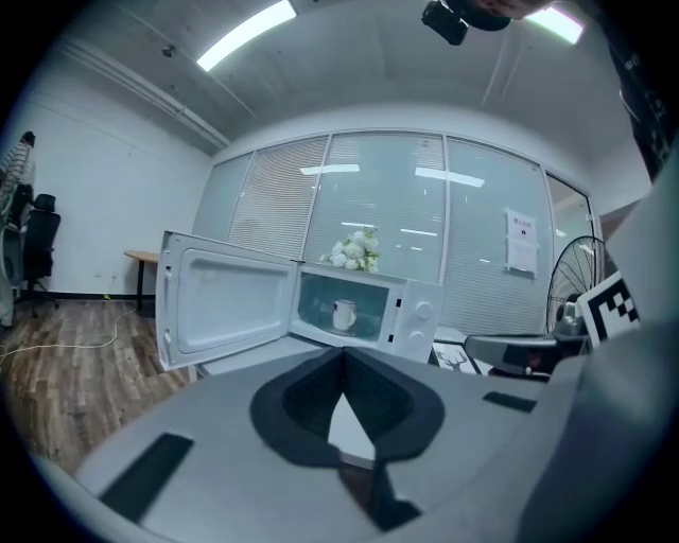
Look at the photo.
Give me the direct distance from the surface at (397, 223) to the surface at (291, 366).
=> 1199 millimetres
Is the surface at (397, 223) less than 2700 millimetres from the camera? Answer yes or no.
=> yes
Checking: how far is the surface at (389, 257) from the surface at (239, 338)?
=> 1021 millimetres
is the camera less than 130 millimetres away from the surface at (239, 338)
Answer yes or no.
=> no
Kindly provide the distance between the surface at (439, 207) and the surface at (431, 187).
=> 181 millimetres
